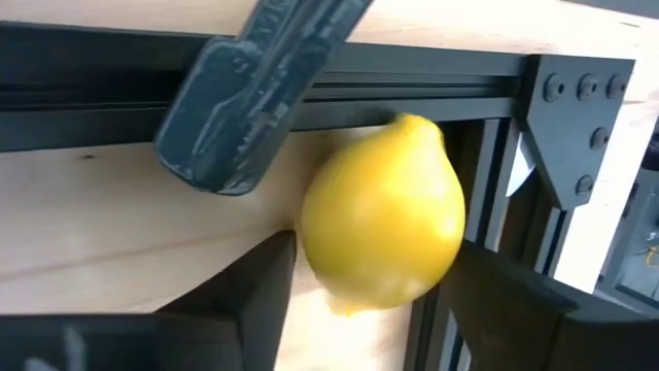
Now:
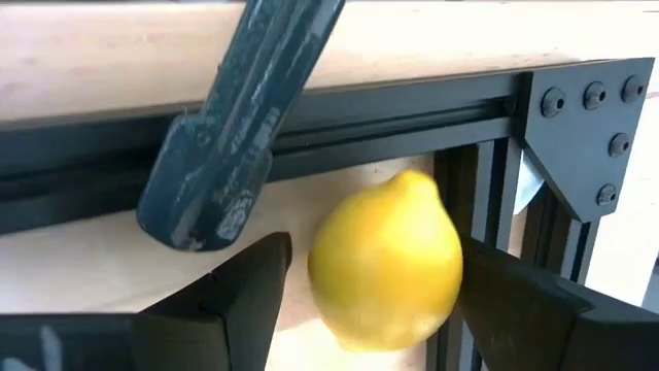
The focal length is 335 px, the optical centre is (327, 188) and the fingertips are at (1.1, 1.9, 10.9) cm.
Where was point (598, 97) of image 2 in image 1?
[591, 88]
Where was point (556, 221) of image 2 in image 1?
[536, 210]
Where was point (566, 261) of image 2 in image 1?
[543, 249]
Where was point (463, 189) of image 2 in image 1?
[465, 165]
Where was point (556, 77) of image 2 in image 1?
[558, 64]
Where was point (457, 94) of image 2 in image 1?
[471, 67]
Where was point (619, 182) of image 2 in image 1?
[595, 175]
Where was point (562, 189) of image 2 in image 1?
[551, 174]
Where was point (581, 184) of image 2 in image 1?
[565, 173]
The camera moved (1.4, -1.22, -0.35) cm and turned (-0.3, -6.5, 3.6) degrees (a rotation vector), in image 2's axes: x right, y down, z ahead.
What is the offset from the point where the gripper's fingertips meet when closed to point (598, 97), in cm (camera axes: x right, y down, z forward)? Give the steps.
Same point in image 1: (591, 88)
Lens distortion: small
Corrected for the turn = (591, 88) rotated by (0.3, 6.5, -3.6) degrees = (652, 56)
Disparity in x = 652 - 598 = 54 px
Pixels from centre = 652 - 327 = 325 px
Depth = (focal length · move right - pixels from centre · move ahead) / disparity = (335 · 1.4 - 325 · (-0.35)) / 54 = (469 - (-113.75)) / 54 = 582.75 / 54 = 10.8 cm
Right of the camera ≈ 8.9 cm
Down from the camera ≈ -3.0 cm
From the fingertips = (right, down, depth) - fingertips = (8.9, -3.0, 10.8) - (1.1, 1.9, 10.9) = (7.8, -4.9, -0.1) cm
Between the fingers? no
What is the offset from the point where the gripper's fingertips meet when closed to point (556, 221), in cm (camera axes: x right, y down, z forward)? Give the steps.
Same point in image 1: (536, 210)
Lens distortion: small
Corrected for the turn = (536, 210) rotated by (0.3, 6.5, -3.6) degrees = (594, 194)
Disparity in x = 594 - 556 = 38 px
Pixels from centre = 594 - 327 = 267 px
Depth = (focal length · move right - pixels from centre · move ahead) / disparity = (335 · 1.4 - 267 · (-0.35)) / 38 = (469 - (-93.45)) / 38 = 562.45 / 38 = 14.8 cm
Right of the camera = (x - centre x) · depth / focal length = (556 - 327) · 14.8 / 335 = 10.1 cm
Down from the camera = (y - centre y) · depth / focal length = (221 - 188) · 14.8 / 335 = 1.5 cm
From the fingertips = (right, down, depth) - fingertips = (10.1, 1.5, 14.8) - (1.1, 1.9, 10.9) = (9.0, -0.4, 3.9) cm
Between the fingers? no
